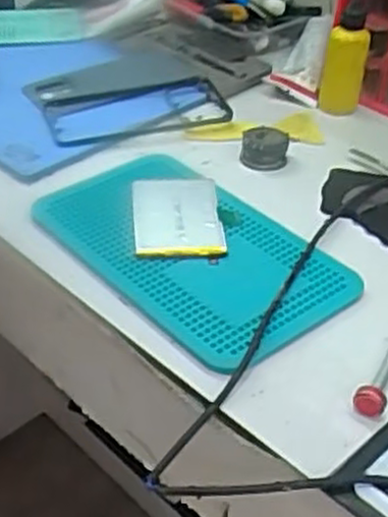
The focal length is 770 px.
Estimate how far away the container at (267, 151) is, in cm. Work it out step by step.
Edge pixels: (240, 148), (288, 148)
Real span ≈ 4.0 cm
Span in pixels = 288 - 240 = 48 px
Distance from the camera = focal length × real span / span in pixels = 770 × 4.0 / 48 = 64.2 cm
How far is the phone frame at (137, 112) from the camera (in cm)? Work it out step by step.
Edge pixels: (48, 125), (224, 98)
Real span ≈ 16.5 cm
Span in pixels = √((224 - 48)² + (125 - 98)²) = 178 px
Distance from the camera = focal length × real span / span in pixels = 770 × 16.5 / 178 = 71.4 cm
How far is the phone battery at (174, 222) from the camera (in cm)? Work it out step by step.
Edge pixels: (132, 221), (221, 221)
Real span ≈ 6.6 cm
Span in pixels = 221 - 132 = 89 px
Distance from the camera = focal length × real span / span in pixels = 770 × 6.6 / 89 = 57.1 cm
